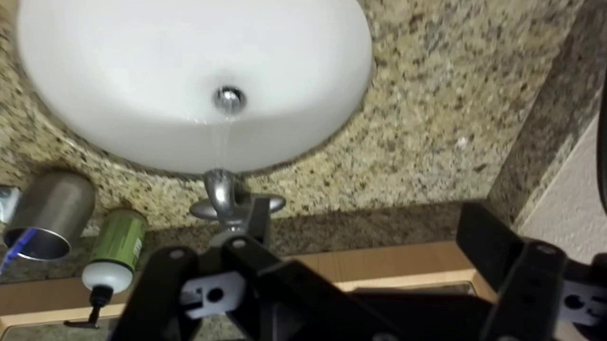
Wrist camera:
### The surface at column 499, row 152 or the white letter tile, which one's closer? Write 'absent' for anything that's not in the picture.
absent

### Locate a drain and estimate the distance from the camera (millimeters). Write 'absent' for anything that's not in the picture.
column 229, row 99, 441 mm

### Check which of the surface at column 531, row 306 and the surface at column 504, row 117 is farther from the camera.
The surface at column 504, row 117

